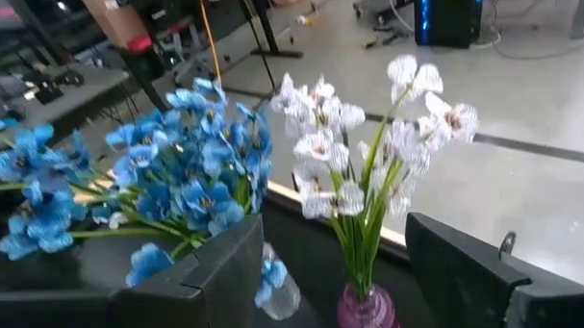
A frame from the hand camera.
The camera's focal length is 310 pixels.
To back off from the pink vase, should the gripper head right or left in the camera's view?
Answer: Left.
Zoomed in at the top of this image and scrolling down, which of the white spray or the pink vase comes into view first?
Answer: The white spray.
